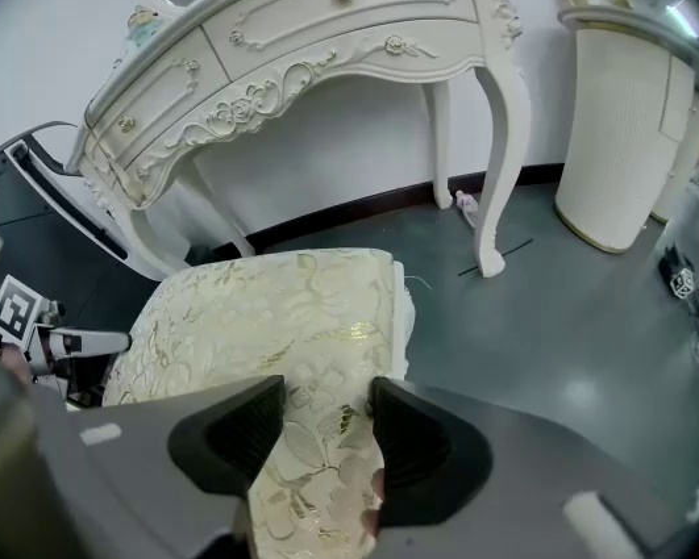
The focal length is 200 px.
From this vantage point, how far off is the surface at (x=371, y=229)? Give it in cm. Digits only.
83.9
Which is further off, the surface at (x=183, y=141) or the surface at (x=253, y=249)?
surface at (x=253, y=249)
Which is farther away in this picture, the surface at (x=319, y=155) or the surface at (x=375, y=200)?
surface at (x=375, y=200)
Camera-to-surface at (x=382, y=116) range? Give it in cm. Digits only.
58.2
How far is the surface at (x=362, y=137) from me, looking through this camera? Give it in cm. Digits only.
63.7
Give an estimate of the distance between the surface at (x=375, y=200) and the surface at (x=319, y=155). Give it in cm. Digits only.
30.0
